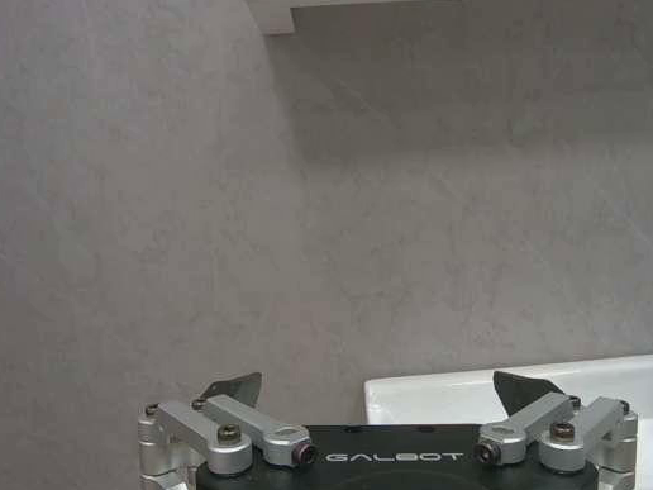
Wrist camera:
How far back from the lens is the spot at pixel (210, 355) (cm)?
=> 55.3 cm
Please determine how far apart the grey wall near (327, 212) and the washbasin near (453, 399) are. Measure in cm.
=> 24.5 cm
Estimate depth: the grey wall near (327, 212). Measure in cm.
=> 52.0 cm
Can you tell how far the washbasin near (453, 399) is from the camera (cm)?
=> 53.1 cm
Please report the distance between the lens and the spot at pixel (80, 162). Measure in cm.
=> 51.1 cm
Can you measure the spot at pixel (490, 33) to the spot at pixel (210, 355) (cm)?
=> 44.0 cm
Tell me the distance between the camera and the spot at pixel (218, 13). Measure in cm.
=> 48.2 cm
